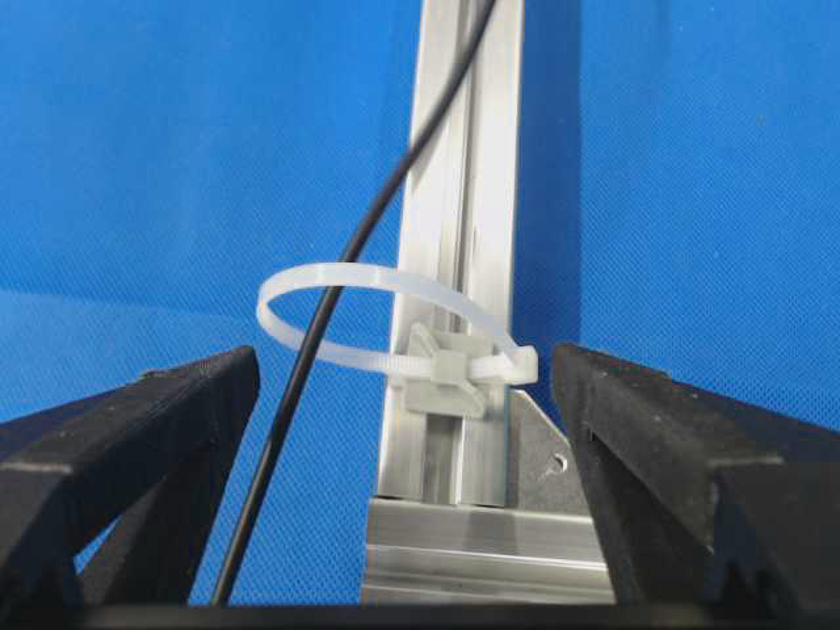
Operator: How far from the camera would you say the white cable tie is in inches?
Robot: Close to 7.5 inches.
